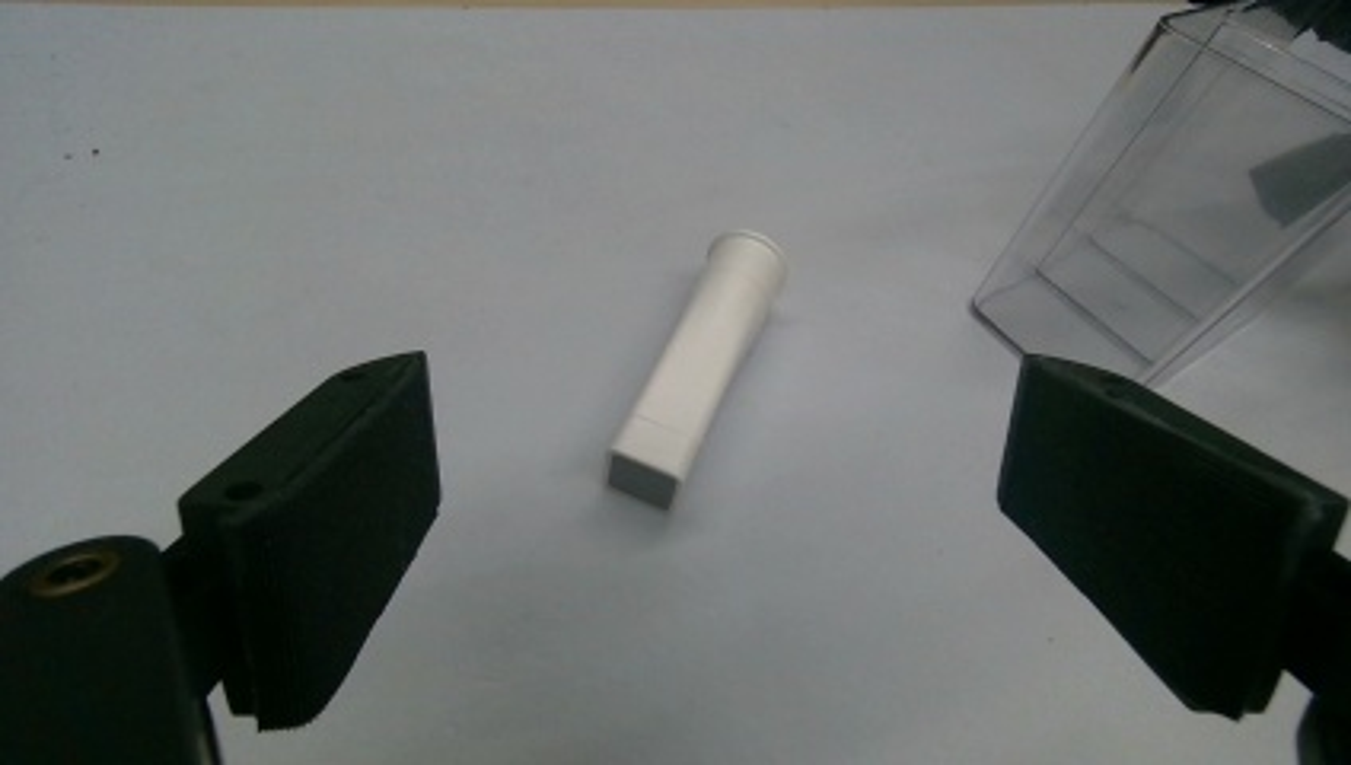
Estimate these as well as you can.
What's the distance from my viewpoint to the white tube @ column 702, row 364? ~18.5 cm
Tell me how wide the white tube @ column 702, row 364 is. ~2.0 cm
